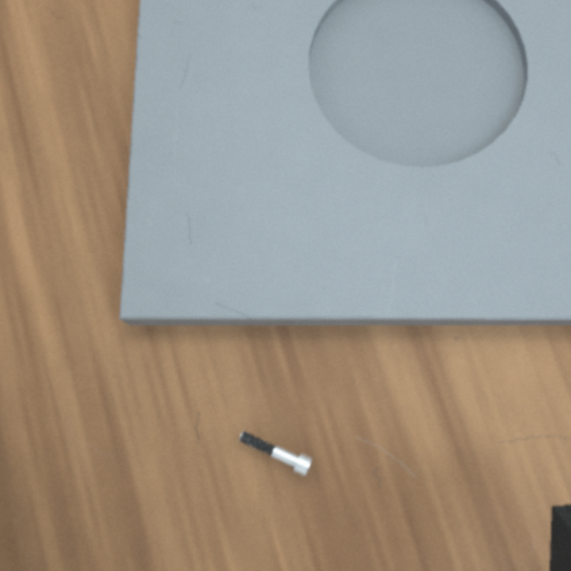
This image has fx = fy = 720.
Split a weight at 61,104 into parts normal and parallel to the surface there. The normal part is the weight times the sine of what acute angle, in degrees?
90
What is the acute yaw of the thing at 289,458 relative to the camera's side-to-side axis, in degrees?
25
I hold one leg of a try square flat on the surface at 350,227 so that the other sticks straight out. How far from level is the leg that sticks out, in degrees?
90
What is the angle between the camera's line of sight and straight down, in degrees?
12
